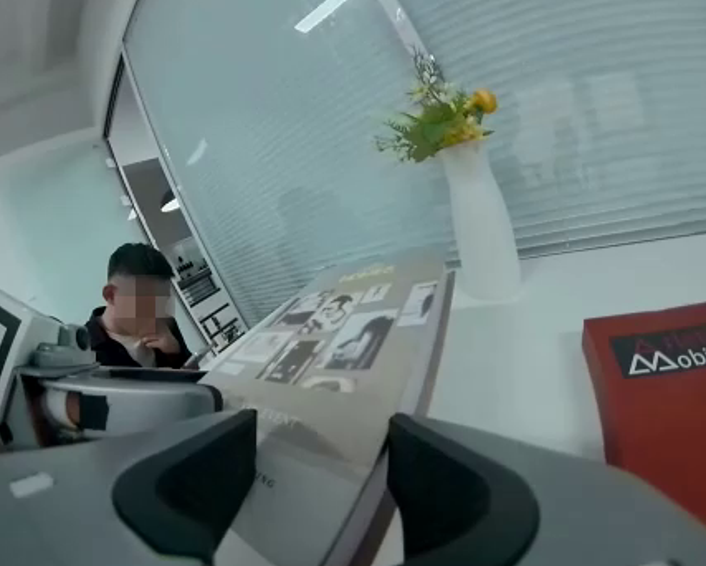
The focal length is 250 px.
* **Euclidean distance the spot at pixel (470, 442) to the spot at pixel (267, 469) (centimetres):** 8
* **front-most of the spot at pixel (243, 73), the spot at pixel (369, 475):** spot at pixel (369, 475)
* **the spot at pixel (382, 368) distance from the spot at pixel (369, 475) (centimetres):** 5
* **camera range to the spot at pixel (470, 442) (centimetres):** 6
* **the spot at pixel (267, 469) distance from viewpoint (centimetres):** 8
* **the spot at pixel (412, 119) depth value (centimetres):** 31
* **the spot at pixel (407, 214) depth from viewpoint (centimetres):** 56
